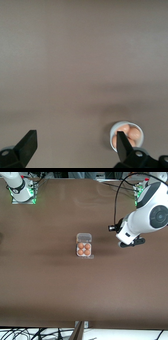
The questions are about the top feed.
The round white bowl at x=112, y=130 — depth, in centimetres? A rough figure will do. The camera sees the round white bowl at x=112, y=130 at a depth of 49 cm.
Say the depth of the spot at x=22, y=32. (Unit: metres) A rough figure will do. The spot at x=22, y=32 is at a depth of 0.43 m.
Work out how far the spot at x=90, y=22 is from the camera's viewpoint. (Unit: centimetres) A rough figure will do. Measured from the camera, the spot at x=90, y=22 is 44 cm away.
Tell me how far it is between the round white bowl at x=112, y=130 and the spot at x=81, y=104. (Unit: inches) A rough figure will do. As the crow flies, the round white bowl at x=112, y=130 to the spot at x=81, y=104 is 6 in.
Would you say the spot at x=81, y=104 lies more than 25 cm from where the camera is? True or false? True
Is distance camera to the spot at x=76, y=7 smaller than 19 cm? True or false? False
